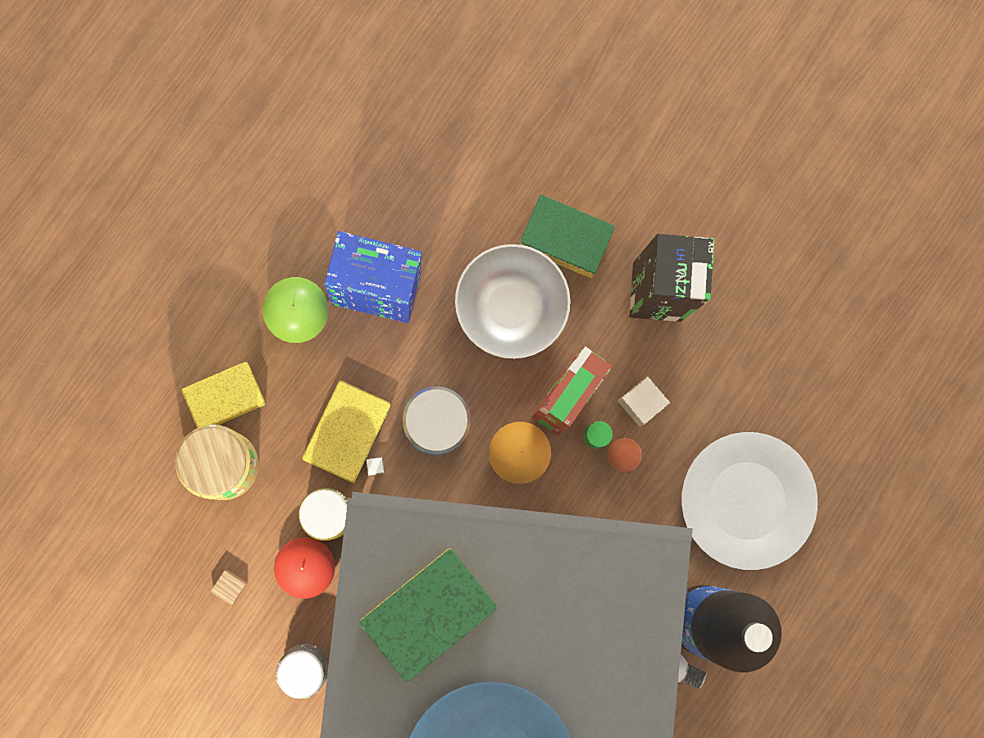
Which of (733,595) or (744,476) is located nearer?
(733,595)

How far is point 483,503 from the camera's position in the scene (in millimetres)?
1948

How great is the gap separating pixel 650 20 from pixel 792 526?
0.685 meters

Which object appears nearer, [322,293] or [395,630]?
[395,630]

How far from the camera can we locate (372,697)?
4.601 feet

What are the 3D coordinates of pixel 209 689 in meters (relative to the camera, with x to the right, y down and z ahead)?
(-0.351, 0.398, 1.907)

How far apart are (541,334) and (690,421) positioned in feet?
0.730

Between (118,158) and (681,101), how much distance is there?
0.734m

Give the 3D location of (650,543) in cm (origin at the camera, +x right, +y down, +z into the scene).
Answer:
(14.8, 16.2, 143.0)

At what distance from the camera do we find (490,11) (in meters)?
2.014

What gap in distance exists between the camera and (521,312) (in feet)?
6.468

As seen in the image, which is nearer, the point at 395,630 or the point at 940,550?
the point at 395,630

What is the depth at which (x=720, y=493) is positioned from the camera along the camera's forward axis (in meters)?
1.961

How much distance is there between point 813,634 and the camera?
6.409 feet

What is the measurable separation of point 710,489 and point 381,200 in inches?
22.13

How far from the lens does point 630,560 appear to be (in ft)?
4.683

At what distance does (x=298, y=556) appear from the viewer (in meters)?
1.863
